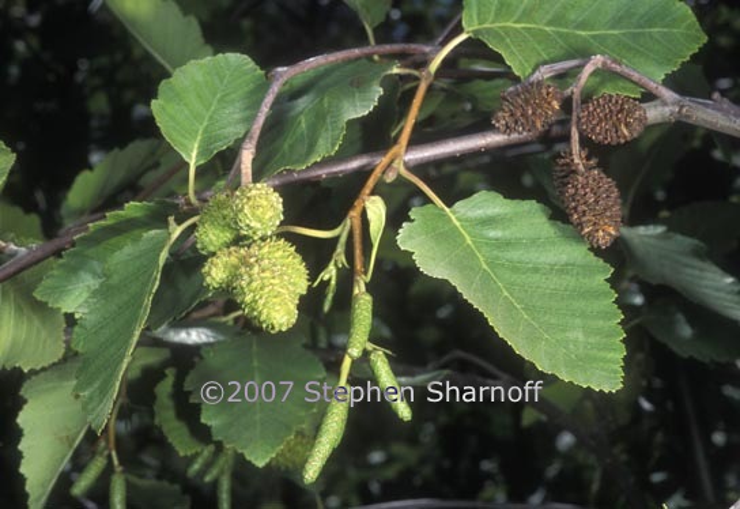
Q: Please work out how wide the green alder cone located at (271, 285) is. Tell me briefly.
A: roughly 1.2 cm
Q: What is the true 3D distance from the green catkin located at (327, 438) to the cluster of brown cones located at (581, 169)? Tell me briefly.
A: Best guess: 6.7 cm.
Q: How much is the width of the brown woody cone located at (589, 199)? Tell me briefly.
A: 1.0 cm
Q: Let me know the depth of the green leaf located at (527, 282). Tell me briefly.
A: Approximately 25.8 cm.
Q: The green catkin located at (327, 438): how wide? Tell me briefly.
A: Just about 0.4 cm.
